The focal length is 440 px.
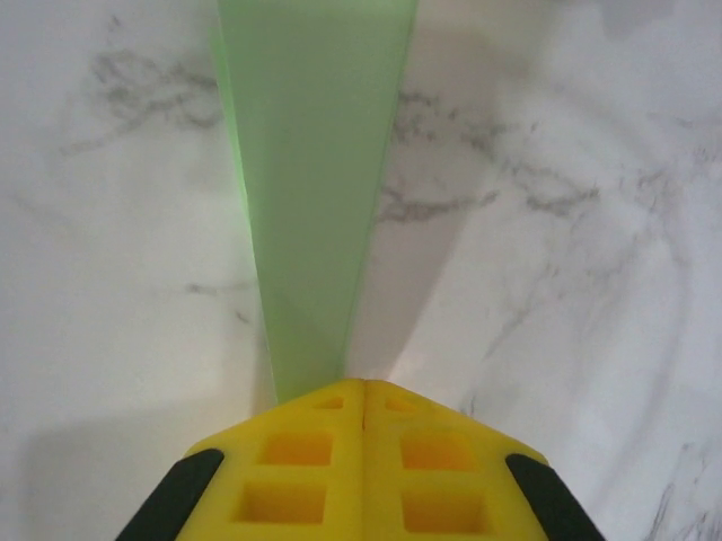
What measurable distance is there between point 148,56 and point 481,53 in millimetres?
73

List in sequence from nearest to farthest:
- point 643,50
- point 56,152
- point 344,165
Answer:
point 56,152
point 344,165
point 643,50

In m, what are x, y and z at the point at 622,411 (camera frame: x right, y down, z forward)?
(0.083, 0.046, 0.139)

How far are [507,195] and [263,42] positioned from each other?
0.067 meters

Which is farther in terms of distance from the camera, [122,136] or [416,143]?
[416,143]

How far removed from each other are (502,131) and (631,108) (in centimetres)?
5.4

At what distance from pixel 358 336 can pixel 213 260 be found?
0.109 feet

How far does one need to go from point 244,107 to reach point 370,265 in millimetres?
39

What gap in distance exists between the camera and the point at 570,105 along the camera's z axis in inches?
4.70

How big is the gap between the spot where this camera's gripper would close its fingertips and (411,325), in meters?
0.020

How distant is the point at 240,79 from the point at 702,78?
158 mm

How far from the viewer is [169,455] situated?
0.077 metres

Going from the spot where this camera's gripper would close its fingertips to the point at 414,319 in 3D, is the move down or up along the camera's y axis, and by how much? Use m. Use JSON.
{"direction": "up", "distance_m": 0.018}

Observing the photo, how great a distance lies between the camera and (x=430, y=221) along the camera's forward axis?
100mm

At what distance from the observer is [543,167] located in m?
0.116

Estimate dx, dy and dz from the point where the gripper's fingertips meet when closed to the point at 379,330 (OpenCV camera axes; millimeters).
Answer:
(3, -16, 1)

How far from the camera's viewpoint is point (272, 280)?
84 mm

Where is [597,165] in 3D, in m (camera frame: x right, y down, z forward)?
(0.068, -0.030, 0.126)

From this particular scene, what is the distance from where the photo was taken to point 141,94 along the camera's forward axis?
0.236 feet

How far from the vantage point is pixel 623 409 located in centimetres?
13.9

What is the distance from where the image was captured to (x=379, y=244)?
0.310 ft

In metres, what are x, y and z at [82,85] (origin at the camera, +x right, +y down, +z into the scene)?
(-0.043, -0.029, 0.068)

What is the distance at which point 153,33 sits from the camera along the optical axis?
72mm

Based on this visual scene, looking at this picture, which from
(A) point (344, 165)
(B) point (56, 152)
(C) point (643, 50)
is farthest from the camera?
(C) point (643, 50)

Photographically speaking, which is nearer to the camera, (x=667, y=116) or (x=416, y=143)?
(x=416, y=143)

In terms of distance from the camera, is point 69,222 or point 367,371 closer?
point 69,222

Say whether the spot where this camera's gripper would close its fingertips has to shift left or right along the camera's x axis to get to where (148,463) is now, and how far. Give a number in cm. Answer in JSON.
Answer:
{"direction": "left", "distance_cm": 3.7}
